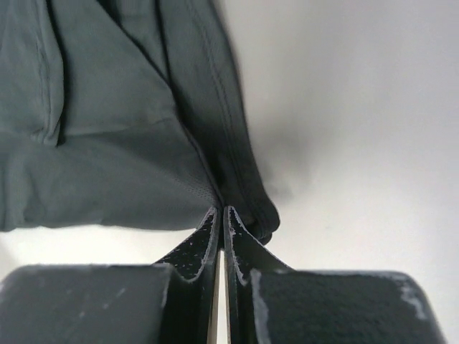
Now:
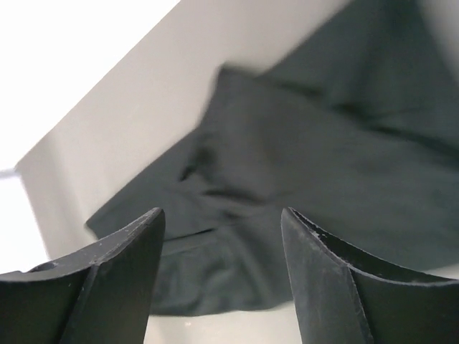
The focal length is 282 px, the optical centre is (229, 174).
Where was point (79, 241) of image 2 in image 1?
out of view
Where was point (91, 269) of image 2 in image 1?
on the gripper
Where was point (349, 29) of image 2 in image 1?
out of view
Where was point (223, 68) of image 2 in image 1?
out of view
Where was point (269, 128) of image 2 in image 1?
out of view
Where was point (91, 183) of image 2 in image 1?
out of view
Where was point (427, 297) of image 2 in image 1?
on the gripper
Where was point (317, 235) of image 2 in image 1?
on the gripper
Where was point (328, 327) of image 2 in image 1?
on the gripper
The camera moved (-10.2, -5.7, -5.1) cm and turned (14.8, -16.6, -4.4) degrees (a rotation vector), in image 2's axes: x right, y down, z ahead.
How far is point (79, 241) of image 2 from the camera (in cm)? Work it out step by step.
Match in image 1: out of view, so can't triangulate
Estimated depth ≈ 61.4 cm
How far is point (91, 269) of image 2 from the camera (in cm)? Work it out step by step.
Match in image 1: it moves with the camera, so can't triangulate
Estimated depth ≈ 7.1 cm
